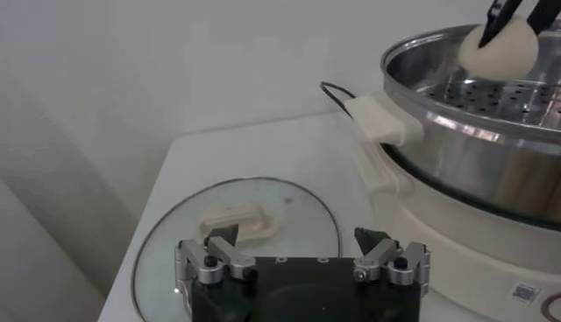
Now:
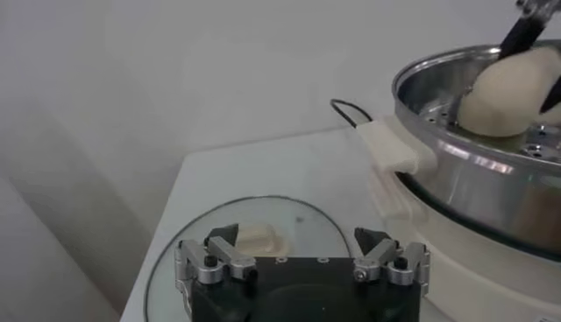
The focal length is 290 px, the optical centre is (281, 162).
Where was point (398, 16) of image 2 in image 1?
out of view
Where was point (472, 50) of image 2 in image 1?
[458, 30]
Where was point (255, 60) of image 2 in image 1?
[243, 41]
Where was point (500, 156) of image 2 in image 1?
[487, 123]
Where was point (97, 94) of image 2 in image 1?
[79, 74]
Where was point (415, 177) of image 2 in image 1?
[401, 149]
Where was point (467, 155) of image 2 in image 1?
[455, 125]
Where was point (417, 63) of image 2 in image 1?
[406, 41]
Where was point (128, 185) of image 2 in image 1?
[113, 169]
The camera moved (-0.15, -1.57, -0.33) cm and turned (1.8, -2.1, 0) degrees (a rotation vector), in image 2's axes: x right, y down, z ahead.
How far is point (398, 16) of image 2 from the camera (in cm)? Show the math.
In image 1: out of view, so can't triangulate
Estimated depth ≈ 56.0 cm
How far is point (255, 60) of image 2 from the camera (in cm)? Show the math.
In image 1: (243, 41)
Lens distortion: small
With the camera's turn undone = (243, 41) rotated by (-1.8, 2.1, 0) degrees = (254, 52)
Shift in y = 52 - 60 = -8 px, too small to triangulate
Estimated depth ≈ 58.2 cm
